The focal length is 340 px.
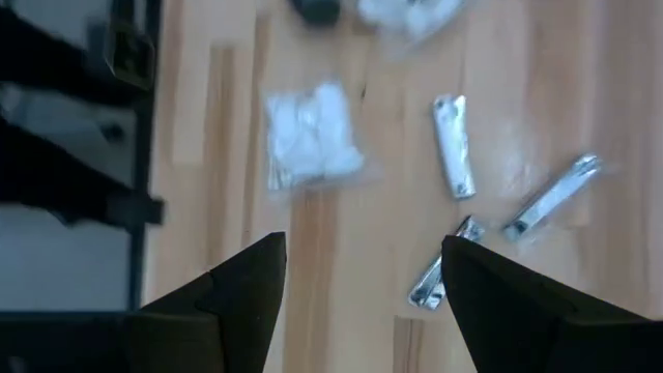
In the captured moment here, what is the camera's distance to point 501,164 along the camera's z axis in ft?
0.811

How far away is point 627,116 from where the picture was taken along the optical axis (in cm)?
23.2

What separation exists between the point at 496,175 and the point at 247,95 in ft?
0.700

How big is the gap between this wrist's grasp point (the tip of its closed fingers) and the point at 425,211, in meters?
0.159

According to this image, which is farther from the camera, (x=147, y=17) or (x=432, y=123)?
(x=147, y=17)

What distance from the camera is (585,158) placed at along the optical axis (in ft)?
0.765

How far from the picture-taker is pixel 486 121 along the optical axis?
25.1cm

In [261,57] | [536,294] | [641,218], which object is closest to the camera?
[536,294]

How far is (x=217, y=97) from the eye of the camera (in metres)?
0.299

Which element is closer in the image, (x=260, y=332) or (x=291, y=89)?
(x=260, y=332)

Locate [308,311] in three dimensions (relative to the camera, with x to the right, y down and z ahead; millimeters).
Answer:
(-19, 99, 270)

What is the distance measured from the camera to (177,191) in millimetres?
301

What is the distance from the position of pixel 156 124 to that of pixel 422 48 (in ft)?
0.799

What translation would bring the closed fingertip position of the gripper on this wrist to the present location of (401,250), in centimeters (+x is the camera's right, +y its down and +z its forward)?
(4.3, 2.9, 14.9)

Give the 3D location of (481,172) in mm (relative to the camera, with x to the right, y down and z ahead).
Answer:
(111, -11, 250)

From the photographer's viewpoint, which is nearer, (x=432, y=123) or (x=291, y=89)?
(x=432, y=123)

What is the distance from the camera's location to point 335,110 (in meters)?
0.272

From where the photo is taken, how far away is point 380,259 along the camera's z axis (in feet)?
0.856

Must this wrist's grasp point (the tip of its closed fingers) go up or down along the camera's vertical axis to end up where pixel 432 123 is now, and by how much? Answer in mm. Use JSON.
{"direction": "up", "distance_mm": 68}

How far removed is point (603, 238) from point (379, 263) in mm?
156

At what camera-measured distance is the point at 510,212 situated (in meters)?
0.244

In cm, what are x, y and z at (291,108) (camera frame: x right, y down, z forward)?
(-3.4, -6.7, 28.3)

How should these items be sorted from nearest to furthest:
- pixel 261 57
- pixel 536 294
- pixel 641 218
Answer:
pixel 536 294
pixel 641 218
pixel 261 57

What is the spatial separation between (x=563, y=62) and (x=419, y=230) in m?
0.161

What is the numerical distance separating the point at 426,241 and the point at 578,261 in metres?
0.104

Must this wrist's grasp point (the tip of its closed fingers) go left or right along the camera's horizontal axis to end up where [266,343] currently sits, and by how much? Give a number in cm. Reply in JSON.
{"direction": "left", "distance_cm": 2.7}

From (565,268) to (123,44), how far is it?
1.235 feet
